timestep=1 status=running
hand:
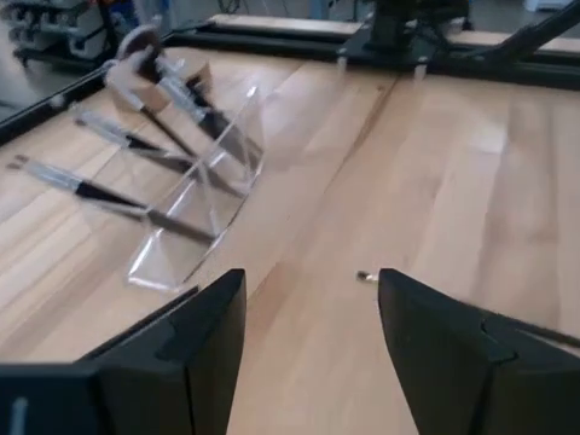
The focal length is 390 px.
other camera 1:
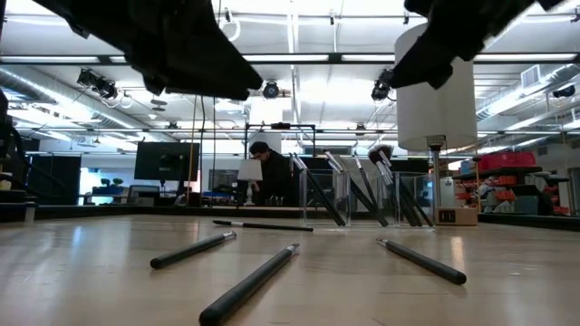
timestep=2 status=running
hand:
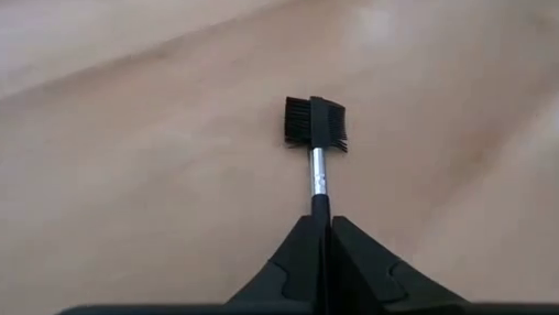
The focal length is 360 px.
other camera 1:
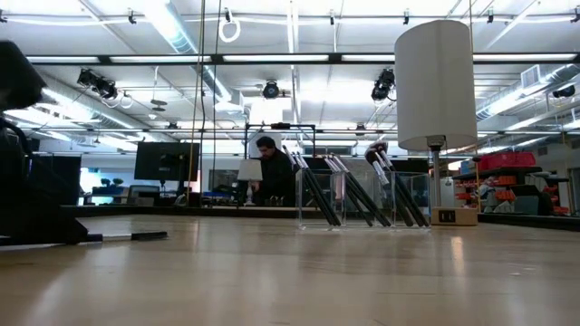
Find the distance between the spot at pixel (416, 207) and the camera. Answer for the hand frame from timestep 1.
The spot at pixel (416, 207) sits about 33.4cm away.
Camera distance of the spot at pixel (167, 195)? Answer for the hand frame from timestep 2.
11.7cm.
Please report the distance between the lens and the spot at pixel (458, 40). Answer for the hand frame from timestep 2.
Approximately 19.9cm.
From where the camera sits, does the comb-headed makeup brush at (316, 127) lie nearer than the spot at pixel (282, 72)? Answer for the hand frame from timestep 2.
yes
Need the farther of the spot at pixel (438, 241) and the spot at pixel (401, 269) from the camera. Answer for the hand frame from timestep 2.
Farther: the spot at pixel (438, 241)
